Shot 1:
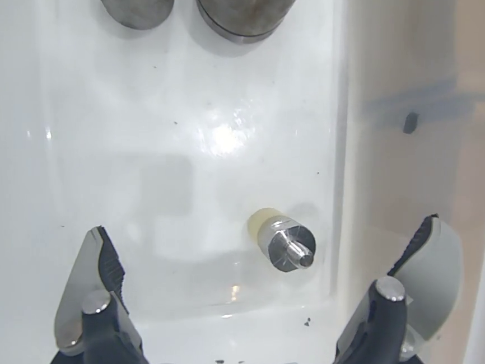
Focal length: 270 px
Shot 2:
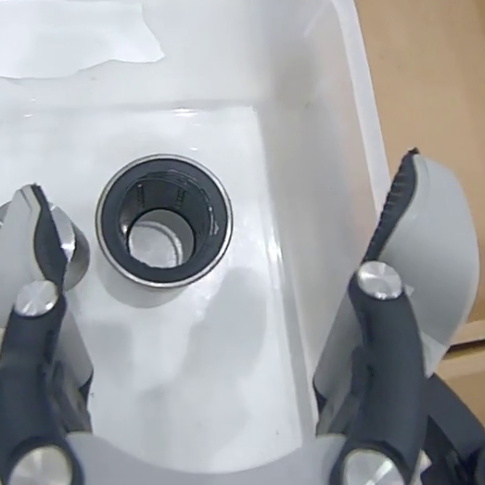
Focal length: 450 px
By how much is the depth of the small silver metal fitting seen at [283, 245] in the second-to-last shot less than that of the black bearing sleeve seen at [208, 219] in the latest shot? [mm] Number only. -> 46
